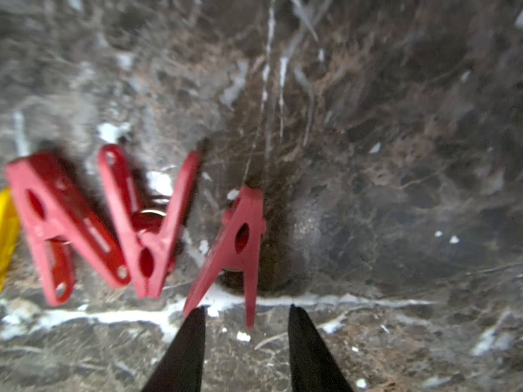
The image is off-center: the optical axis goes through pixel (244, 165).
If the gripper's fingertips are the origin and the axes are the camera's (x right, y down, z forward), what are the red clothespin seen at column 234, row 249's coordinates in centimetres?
(-0.4, -2.4, -0.1)
